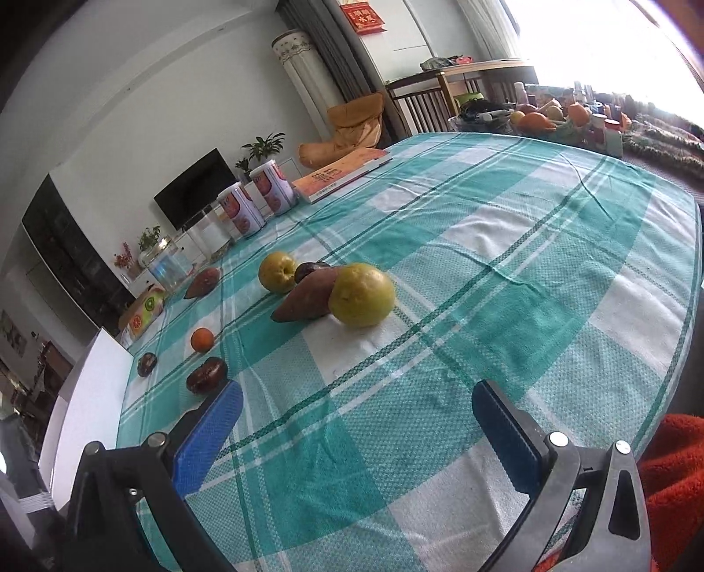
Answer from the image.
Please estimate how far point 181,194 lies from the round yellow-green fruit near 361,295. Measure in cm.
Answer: about 299.5cm
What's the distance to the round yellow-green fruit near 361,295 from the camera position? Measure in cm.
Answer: about 19.5cm
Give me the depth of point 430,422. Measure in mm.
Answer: about 145mm
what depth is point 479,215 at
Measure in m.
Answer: about 0.266m
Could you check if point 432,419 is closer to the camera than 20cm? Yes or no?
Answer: yes
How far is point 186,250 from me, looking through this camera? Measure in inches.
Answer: about 20.9in
